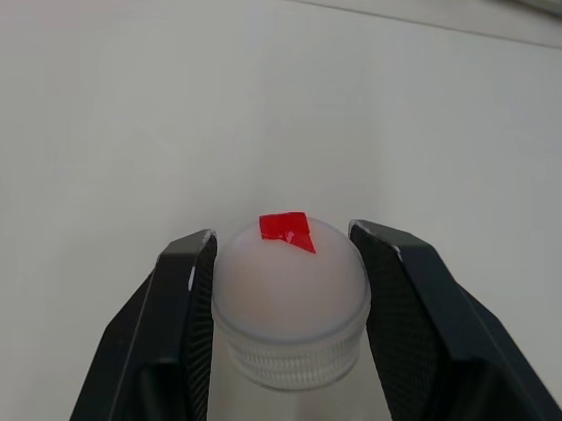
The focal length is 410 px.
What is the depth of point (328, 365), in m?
0.08
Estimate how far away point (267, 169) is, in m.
0.16
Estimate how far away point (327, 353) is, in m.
0.08
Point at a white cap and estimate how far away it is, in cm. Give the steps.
Pixel: (290, 291)
Opposite edges: (283, 390), (298, 213)
Apparent size = sqrt((298 - 283)**2 + (390 - 213)**2) = 178 px
Real size ~ 3.7 cm
Depth = focal length * real size / apparent size = 410 * 3.7 / 178 = 8.5 cm
